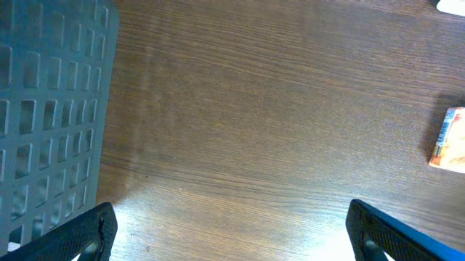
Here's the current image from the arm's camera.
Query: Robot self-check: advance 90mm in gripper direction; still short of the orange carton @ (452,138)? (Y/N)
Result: Y
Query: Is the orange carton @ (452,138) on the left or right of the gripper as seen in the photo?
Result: right
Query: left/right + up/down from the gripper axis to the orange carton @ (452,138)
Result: right by 259mm, down by 57mm
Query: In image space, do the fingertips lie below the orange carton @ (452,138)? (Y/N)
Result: Y
